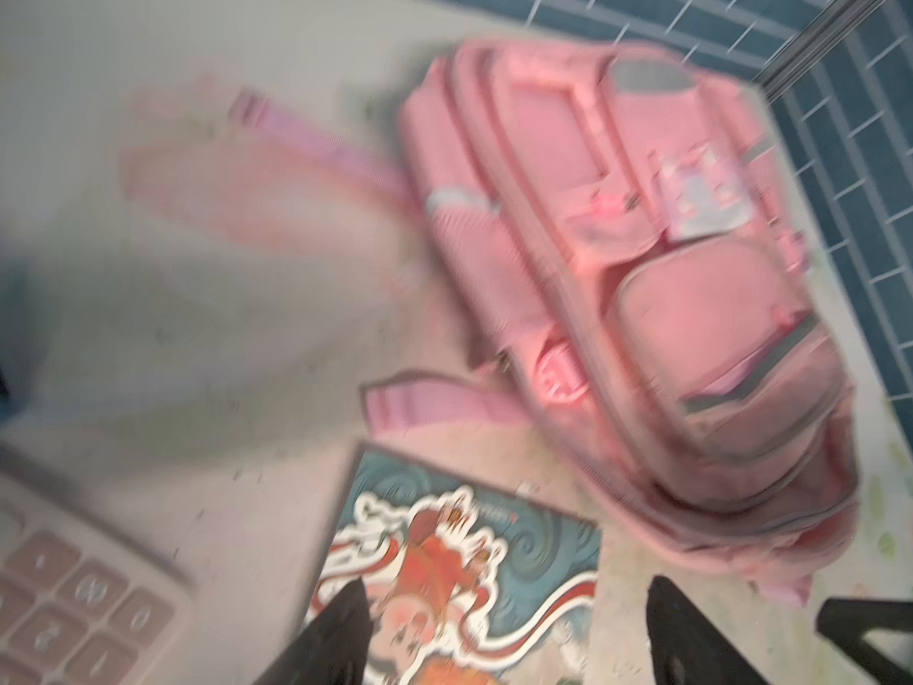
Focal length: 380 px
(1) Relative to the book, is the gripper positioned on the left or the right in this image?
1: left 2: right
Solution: 2
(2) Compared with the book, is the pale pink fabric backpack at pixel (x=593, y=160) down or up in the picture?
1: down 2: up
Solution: 2
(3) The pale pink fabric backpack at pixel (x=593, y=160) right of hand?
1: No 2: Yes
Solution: 2
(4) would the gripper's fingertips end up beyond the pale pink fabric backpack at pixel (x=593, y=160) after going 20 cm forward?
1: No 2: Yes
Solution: 1
